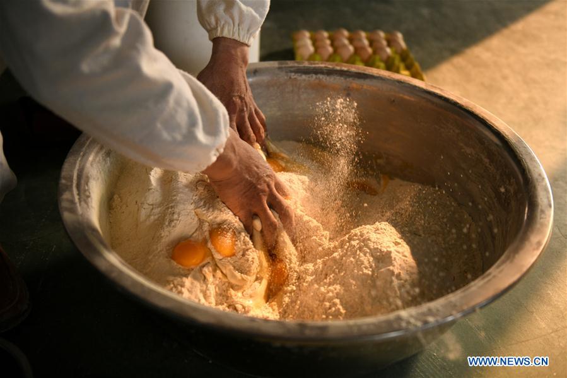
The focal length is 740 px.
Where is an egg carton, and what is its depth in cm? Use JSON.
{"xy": [358, 50], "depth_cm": 175.0}
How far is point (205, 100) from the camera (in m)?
0.86
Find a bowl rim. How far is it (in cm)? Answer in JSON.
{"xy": [354, 326], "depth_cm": 81.0}
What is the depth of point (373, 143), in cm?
125.5
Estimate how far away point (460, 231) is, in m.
1.12
